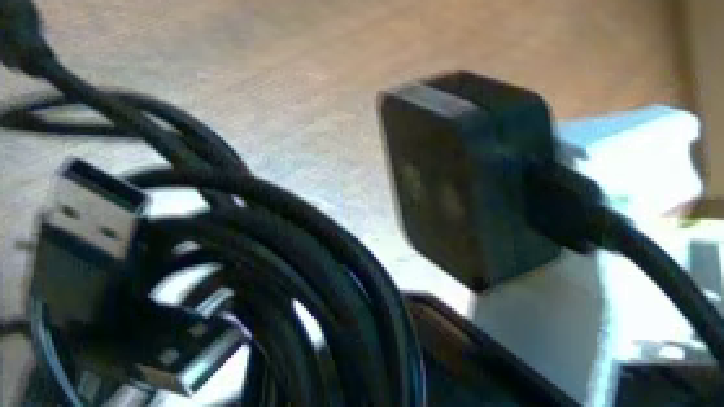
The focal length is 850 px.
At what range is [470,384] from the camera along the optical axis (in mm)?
171

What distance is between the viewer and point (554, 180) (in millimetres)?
169

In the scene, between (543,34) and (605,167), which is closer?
(605,167)

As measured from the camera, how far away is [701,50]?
2.692 feet

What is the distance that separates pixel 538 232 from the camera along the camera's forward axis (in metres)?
0.176

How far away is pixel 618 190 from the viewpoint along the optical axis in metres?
0.172

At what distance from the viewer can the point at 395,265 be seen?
424 millimetres

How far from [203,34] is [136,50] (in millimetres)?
33

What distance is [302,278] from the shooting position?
0.121 meters

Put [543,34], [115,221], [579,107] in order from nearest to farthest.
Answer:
[115,221] < [543,34] < [579,107]

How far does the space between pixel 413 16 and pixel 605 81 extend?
10.51 inches

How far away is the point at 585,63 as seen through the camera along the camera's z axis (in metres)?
0.615

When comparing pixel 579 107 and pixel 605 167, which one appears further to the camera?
pixel 579 107

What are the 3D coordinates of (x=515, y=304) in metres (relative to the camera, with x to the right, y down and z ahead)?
(0.035, 0.023, 0.190)

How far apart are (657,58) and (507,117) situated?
0.634 meters

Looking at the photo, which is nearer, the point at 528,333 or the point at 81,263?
the point at 81,263

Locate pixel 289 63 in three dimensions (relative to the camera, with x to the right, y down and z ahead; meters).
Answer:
(-0.030, -0.059, 0.361)

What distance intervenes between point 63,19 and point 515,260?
0.177 metres

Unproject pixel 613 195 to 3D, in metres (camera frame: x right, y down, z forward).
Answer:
(0.052, -0.002, 0.171)

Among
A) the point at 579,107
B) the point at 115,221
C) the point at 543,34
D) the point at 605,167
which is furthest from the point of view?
the point at 579,107

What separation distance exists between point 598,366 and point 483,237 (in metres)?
0.037

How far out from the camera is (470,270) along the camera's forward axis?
0.605 feet

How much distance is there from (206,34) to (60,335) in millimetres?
193
